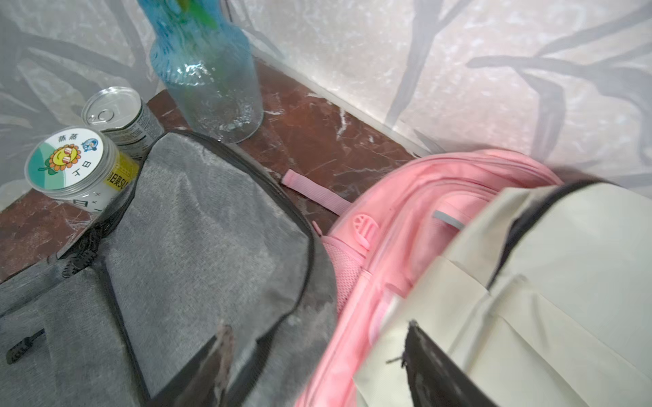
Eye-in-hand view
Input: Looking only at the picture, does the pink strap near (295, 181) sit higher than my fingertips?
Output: yes
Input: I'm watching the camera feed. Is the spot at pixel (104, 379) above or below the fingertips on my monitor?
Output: below
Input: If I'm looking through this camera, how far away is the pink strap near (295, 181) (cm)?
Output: 34.7
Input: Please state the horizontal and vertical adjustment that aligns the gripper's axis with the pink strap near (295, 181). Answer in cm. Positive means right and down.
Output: [-3.7, 3.7]
